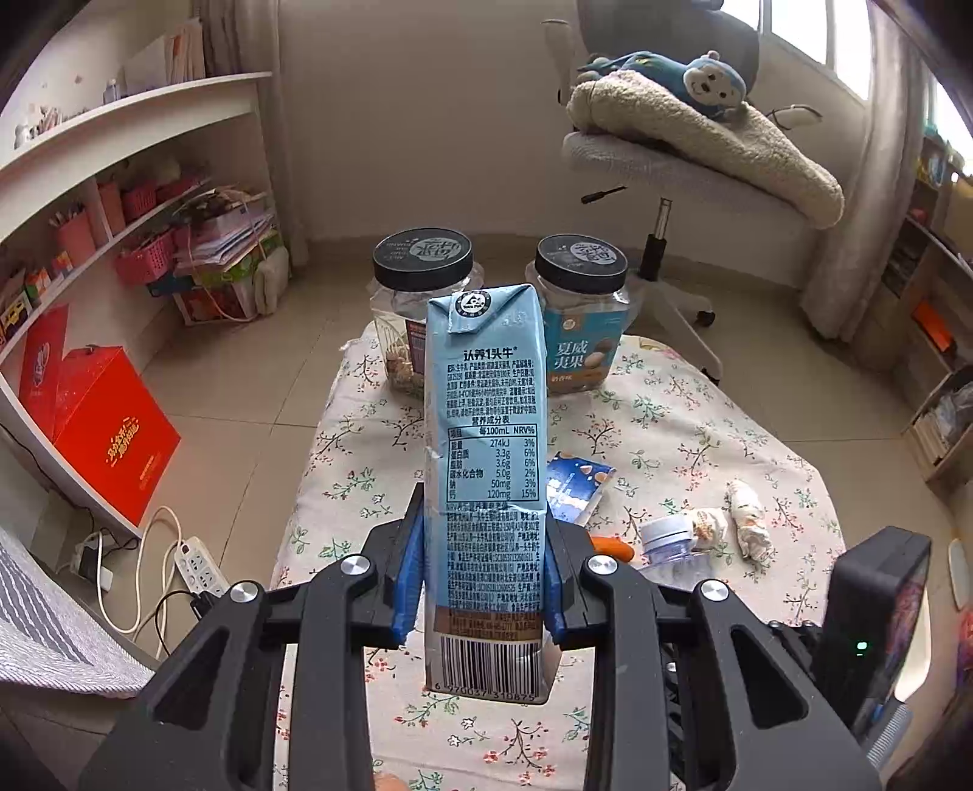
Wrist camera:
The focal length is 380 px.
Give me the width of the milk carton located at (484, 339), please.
I'd estimate 31 mm.
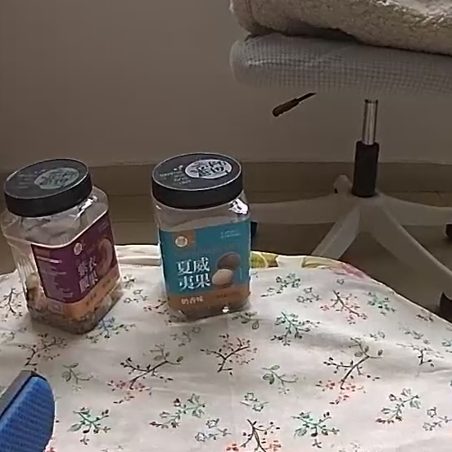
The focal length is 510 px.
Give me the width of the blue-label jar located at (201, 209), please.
I'd estimate 92 mm.
